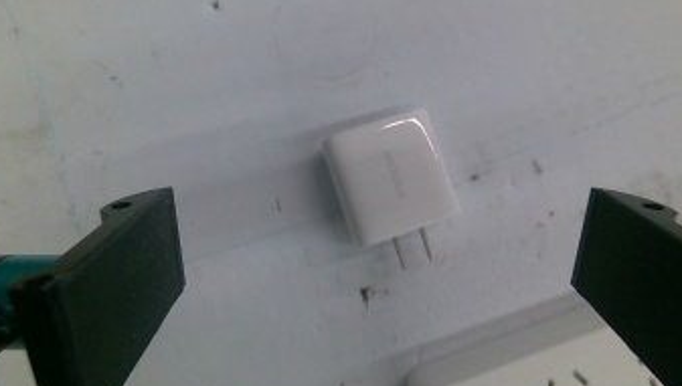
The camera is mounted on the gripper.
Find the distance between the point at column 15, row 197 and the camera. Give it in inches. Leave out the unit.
7.6
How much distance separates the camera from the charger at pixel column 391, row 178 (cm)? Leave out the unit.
17.8
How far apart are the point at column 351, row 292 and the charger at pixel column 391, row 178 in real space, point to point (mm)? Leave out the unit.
57
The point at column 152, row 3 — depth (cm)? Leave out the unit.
20.5
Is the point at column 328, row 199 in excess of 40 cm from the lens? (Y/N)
N
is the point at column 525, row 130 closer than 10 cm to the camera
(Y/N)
N
